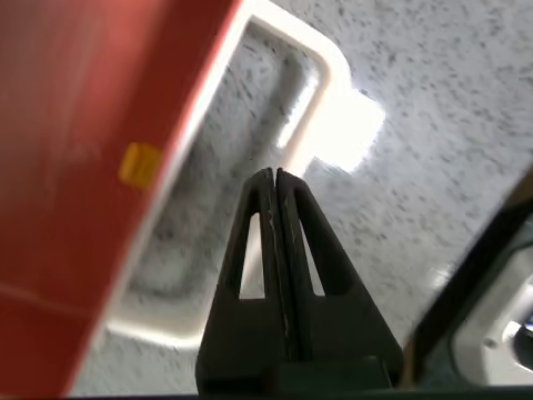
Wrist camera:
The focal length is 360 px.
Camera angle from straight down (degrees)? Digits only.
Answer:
22
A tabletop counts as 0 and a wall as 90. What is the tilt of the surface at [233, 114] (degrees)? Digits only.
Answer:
0
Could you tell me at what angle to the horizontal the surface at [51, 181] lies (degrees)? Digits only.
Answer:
8
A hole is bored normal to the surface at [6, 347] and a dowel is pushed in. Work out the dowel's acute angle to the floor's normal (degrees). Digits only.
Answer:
60
